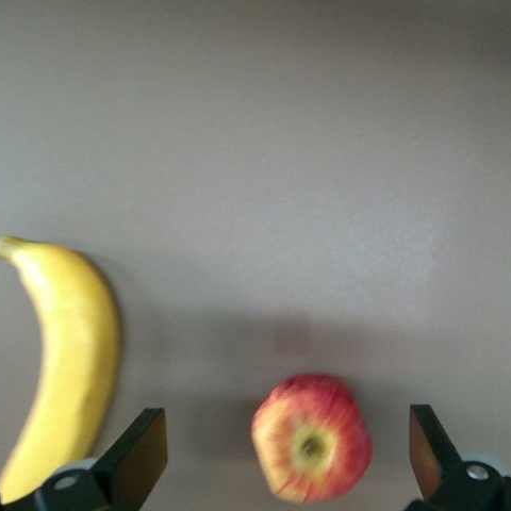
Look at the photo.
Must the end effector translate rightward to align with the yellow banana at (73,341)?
nope
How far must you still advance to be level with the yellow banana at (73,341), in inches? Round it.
4
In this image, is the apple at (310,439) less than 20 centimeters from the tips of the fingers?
yep
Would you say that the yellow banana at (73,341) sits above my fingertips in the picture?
yep
